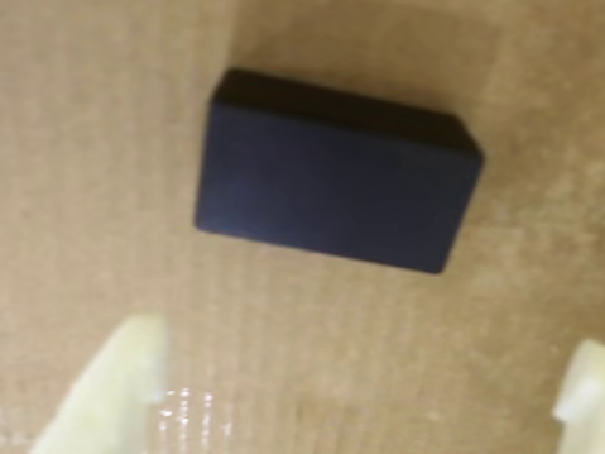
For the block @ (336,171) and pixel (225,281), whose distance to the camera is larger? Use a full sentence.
When the block @ (336,171) and pixel (225,281) are compared by camera distance, the farther is pixel (225,281).

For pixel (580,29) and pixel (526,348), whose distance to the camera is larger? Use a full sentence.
When pixel (580,29) and pixel (526,348) are compared by camera distance, the farther is pixel (526,348).

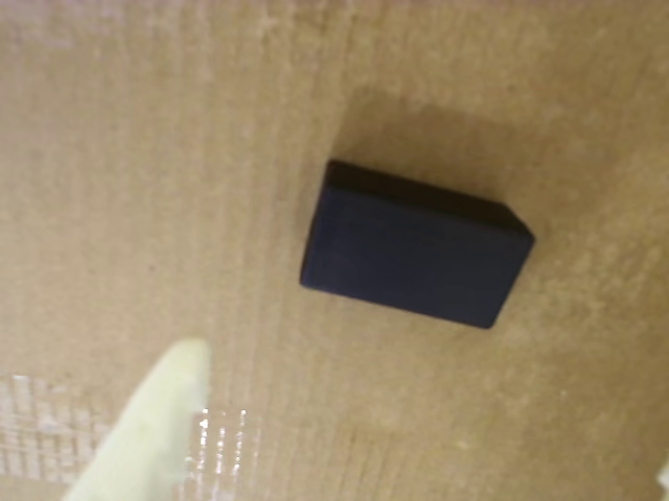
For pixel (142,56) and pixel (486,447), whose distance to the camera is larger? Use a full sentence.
When pixel (142,56) and pixel (486,447) are compared by camera distance, the farther is pixel (486,447).

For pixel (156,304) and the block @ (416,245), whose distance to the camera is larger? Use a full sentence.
When pixel (156,304) and the block @ (416,245) are compared by camera distance, the farther is pixel (156,304).

